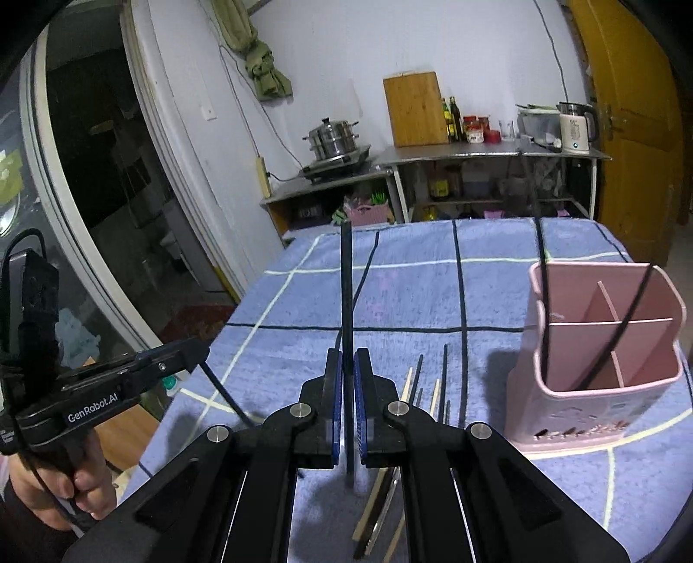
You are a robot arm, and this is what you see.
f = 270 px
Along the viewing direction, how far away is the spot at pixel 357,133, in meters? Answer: Approximately 1.420 m
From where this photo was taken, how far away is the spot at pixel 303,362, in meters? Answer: Approximately 0.347 m
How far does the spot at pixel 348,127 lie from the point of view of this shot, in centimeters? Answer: Approximately 119.7 cm
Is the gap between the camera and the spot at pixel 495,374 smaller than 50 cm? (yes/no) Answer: Yes
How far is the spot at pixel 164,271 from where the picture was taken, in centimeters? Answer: Approximately 285.0 cm
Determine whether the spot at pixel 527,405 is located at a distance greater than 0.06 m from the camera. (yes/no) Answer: Yes
